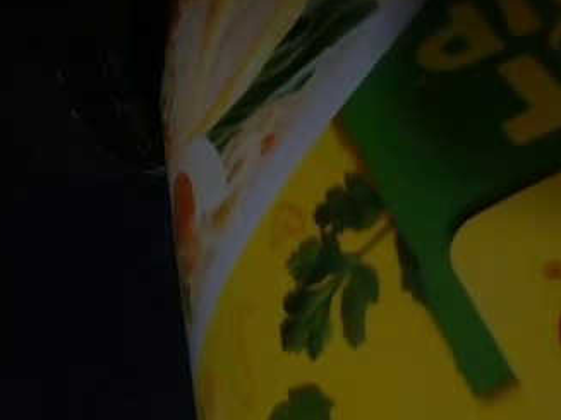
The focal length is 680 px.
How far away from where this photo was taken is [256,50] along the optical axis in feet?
0.24

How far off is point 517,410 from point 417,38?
0.04m

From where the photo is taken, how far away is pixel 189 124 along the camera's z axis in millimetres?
77

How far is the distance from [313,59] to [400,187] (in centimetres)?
1.6

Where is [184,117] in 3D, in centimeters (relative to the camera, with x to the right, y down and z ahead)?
(-1.1, -1.1, 7.9)

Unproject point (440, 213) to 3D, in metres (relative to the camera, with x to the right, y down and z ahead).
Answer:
(0.015, 0.000, 0.063)

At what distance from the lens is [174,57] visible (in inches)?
3.31

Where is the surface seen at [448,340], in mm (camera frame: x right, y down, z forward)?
(15, 12, 60)

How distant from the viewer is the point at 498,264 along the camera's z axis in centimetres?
6.0

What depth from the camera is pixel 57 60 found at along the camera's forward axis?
0.252 ft

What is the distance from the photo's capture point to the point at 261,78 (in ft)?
0.23

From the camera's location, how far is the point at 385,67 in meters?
0.07

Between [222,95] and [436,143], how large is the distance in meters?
0.02

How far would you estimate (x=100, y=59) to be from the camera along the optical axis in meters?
0.08

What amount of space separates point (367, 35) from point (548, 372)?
0.114 feet

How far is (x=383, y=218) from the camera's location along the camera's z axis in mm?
64
